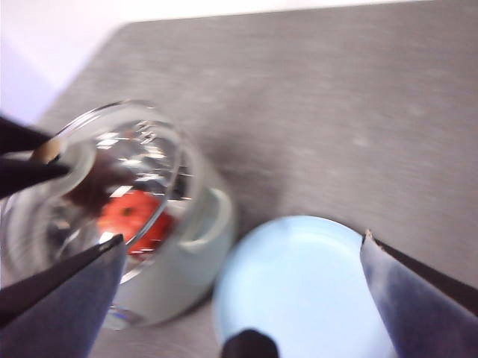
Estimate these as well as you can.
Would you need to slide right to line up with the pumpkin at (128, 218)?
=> No.
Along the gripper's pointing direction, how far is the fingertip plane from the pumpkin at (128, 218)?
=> Along the tool axis, the pumpkin at (128, 218) sits beyond the tool tip by 24.8 centimeters.
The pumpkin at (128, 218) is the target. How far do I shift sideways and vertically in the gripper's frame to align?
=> Aligning the claw with the pumpkin at (128, 218) in gripper coordinates takes 14.0 centimeters to the left and 12.1 centimeters down.
